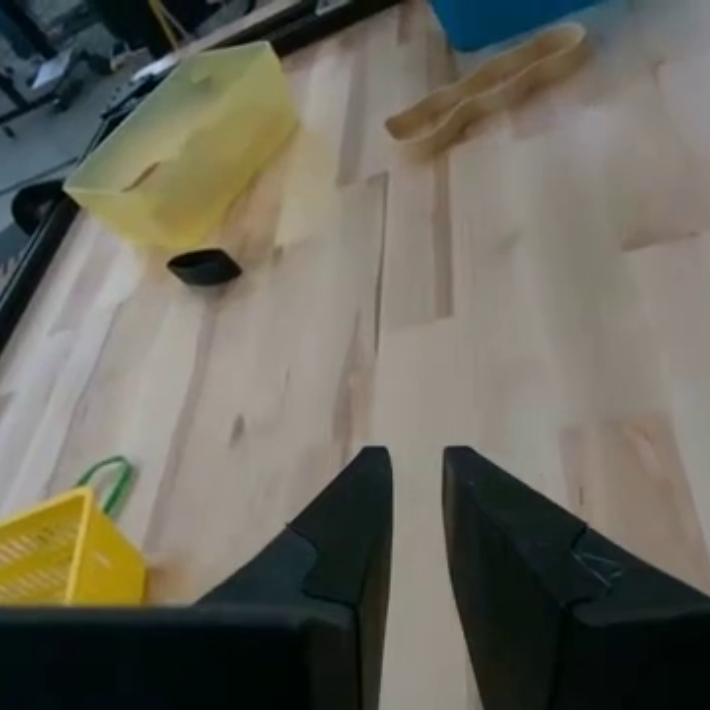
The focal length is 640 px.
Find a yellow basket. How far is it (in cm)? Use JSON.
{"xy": [162, 176], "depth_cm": 48.1}
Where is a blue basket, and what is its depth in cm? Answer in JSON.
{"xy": [474, 32], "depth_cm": 48.9}
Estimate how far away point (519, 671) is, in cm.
7.0
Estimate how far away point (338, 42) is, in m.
0.632
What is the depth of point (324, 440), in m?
0.325
